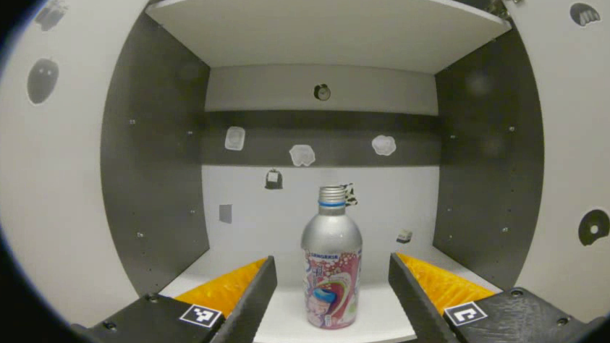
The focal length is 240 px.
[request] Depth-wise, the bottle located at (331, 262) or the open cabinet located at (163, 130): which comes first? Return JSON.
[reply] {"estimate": "bottle"}
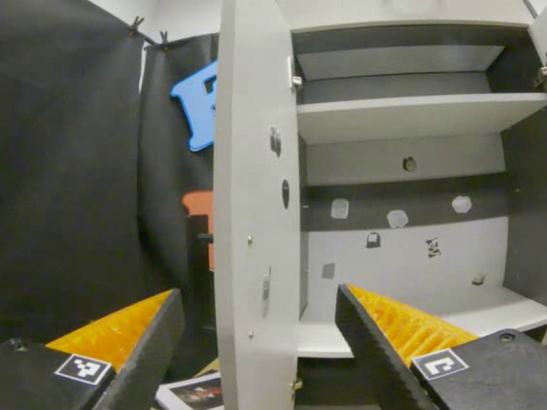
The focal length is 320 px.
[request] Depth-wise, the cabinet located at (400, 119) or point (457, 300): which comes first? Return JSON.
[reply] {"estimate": "cabinet located at (400, 119)"}
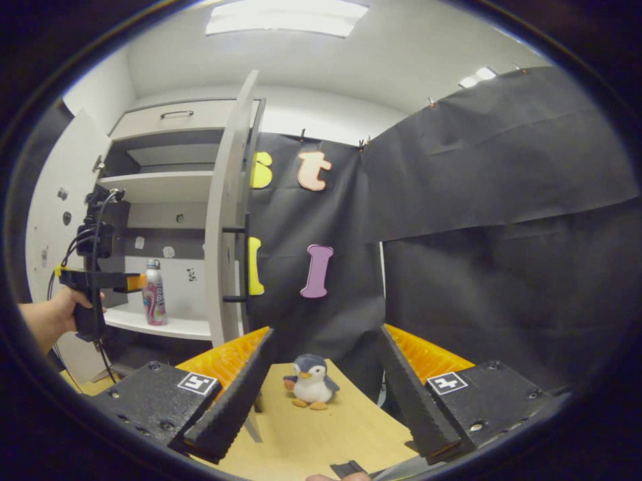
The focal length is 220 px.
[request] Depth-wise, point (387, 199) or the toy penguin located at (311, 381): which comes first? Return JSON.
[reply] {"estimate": "toy penguin located at (311, 381)"}
